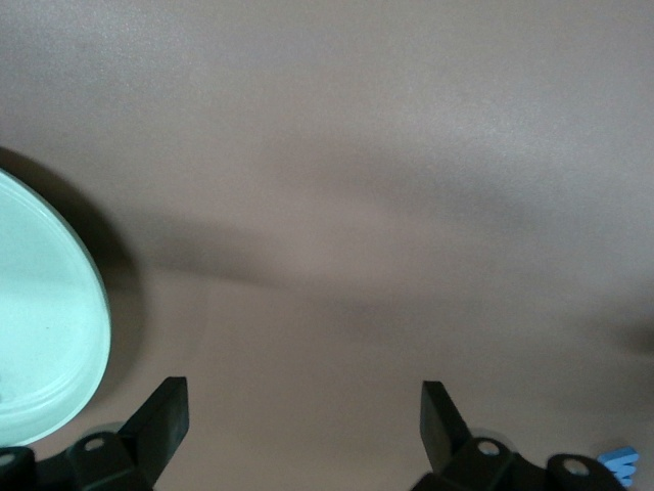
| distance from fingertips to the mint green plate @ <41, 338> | 7.8 inches |
